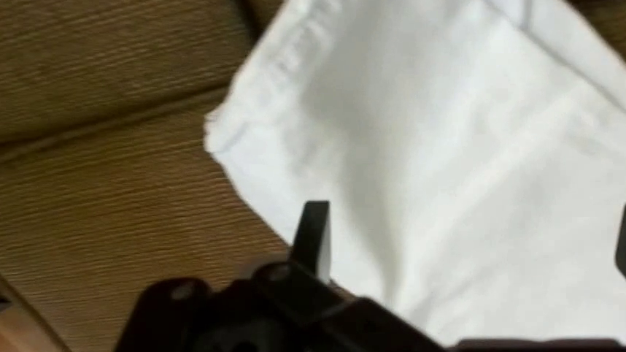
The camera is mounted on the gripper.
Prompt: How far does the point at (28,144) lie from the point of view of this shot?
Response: 359 mm

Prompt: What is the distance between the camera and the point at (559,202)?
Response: 278 mm

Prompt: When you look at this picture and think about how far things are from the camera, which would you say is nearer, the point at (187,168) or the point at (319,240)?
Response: the point at (319,240)

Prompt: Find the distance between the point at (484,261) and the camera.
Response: 298 mm

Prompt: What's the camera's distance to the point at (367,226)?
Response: 280 mm

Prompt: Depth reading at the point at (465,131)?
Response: 267 mm

